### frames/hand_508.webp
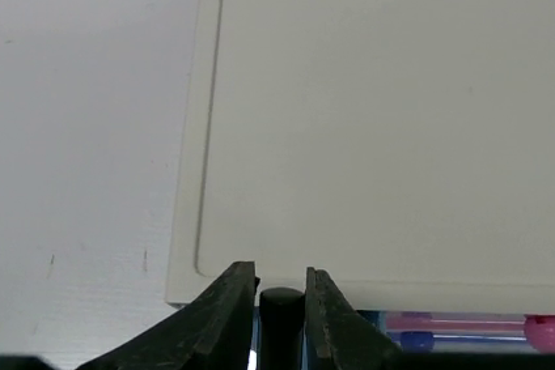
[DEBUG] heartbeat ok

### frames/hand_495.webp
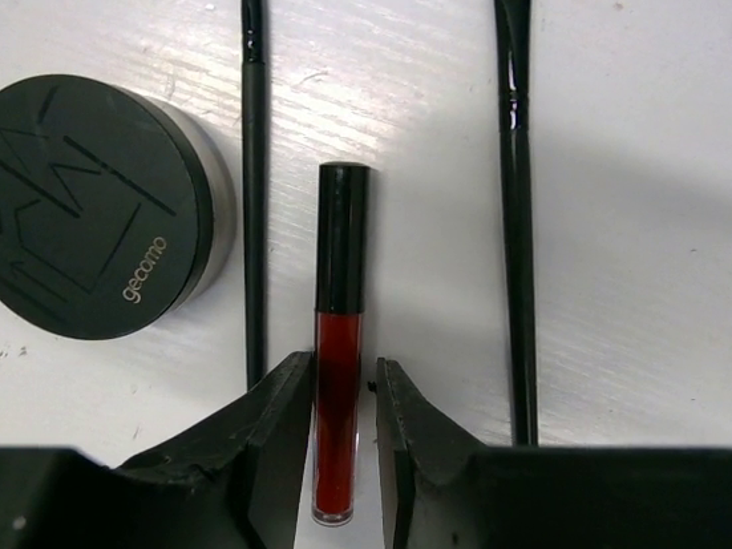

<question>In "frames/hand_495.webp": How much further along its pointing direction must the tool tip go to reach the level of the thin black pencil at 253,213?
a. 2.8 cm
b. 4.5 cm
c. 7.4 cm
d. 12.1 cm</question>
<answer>a</answer>
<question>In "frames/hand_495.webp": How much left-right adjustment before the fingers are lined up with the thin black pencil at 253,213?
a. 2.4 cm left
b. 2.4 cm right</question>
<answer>a</answer>
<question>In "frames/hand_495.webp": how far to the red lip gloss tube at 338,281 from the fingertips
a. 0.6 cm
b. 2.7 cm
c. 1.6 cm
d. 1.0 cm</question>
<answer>b</answer>
